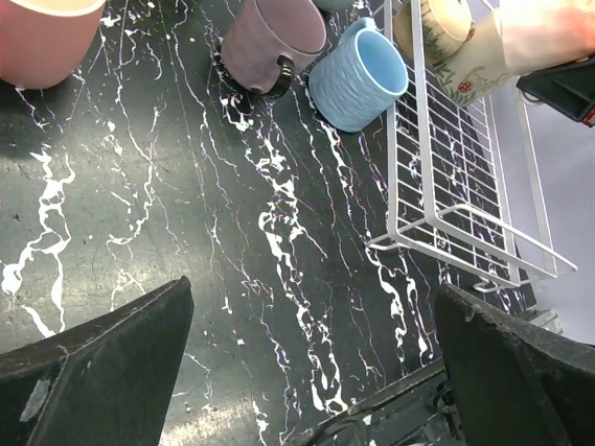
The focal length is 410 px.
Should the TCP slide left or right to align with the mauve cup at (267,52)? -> Left
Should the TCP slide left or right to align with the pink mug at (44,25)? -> Left
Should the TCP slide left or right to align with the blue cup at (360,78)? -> Right
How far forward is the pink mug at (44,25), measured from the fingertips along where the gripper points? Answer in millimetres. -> 177 millimetres
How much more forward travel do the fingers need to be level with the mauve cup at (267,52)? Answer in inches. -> 12.4 inches
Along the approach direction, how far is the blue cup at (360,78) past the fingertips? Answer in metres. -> 0.358 metres
